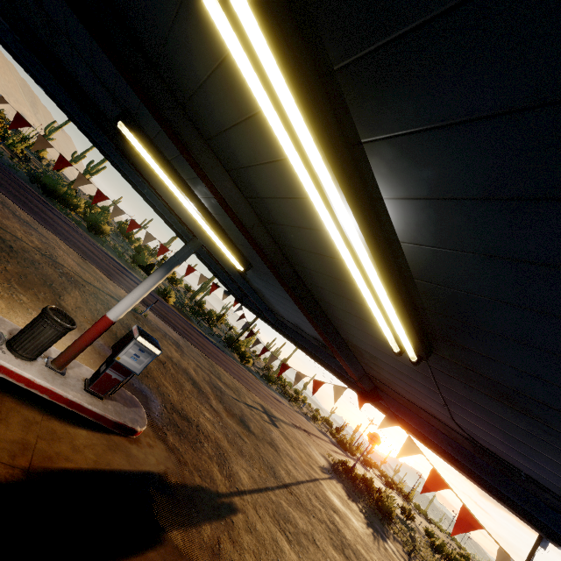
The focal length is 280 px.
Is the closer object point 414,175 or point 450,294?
point 414,175

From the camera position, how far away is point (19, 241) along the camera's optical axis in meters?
9.59

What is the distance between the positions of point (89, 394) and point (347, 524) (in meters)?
14.0

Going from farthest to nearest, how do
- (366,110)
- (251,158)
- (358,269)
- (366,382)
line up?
(366,382) > (251,158) > (358,269) > (366,110)

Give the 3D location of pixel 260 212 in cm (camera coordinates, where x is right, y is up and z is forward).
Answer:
(-21, 74, 304)

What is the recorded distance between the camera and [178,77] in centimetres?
221

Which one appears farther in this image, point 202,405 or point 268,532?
point 202,405

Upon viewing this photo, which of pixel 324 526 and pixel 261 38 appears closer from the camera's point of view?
pixel 261 38

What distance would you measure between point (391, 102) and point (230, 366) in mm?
25073

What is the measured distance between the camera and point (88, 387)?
5.92 m

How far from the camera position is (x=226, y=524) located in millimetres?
6406

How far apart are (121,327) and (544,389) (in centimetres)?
1214

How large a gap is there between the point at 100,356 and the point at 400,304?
8801 millimetres

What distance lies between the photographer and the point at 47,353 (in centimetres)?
587

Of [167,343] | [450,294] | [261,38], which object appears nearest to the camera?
[261,38]

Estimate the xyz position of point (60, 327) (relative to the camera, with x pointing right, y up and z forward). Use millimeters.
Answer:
(-4098, -875, 5234)

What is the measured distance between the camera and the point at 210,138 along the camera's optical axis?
2.60 metres

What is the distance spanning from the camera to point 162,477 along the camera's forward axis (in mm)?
6008

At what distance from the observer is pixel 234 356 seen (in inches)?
1359

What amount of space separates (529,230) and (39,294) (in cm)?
1036

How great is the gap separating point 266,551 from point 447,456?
560cm

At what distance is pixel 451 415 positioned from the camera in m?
3.38

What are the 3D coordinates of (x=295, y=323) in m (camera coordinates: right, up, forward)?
(0.36, -0.99, 6.56)
